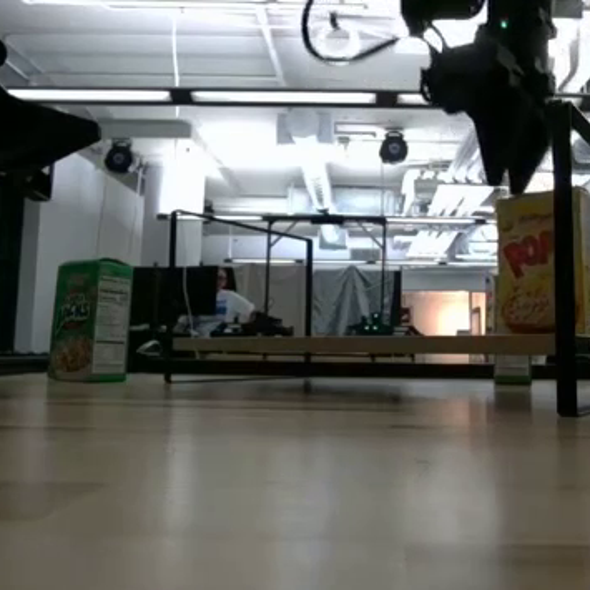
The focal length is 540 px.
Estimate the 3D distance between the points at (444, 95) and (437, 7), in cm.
7.5
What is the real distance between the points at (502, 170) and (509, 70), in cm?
8.2
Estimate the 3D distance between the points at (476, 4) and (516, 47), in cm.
7.0
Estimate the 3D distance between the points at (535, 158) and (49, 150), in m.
0.397
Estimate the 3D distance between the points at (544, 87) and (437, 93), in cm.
9.4
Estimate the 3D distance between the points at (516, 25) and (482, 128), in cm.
8.9
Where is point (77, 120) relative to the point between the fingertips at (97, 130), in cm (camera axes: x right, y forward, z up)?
-1.1, -0.7, 0.5
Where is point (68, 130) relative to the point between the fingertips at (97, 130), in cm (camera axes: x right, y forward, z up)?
-1.5, -1.0, -0.3
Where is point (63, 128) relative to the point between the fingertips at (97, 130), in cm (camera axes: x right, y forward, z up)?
-1.8, -1.1, -0.2
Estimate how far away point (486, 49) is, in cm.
39.8
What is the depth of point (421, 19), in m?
0.503
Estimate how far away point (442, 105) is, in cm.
52.9
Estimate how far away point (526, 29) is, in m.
0.454
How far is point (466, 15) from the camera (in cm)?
49.1
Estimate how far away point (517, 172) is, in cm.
49.9
